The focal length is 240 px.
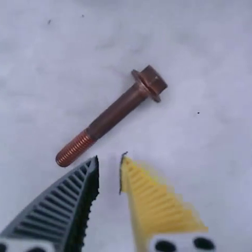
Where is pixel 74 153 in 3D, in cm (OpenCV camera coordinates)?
(-3.0, 1.6, 13.9)

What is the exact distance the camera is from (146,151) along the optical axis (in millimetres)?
152

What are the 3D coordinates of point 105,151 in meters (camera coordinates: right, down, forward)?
(-0.013, 0.017, 0.150)

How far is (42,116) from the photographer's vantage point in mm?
137

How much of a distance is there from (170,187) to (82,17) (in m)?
0.119

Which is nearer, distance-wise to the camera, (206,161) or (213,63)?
(213,63)

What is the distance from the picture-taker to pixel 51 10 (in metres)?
0.118

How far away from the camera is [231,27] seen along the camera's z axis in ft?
0.417

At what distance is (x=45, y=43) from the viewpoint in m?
0.123

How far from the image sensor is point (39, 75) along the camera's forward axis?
128mm

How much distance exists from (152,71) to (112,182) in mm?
79

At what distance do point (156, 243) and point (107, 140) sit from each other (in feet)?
0.257

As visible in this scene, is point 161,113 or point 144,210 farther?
point 161,113

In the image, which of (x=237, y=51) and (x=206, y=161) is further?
(x=206, y=161)

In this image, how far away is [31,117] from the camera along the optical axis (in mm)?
137

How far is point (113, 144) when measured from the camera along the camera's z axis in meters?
0.148

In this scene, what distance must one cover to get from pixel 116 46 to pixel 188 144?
7.5cm
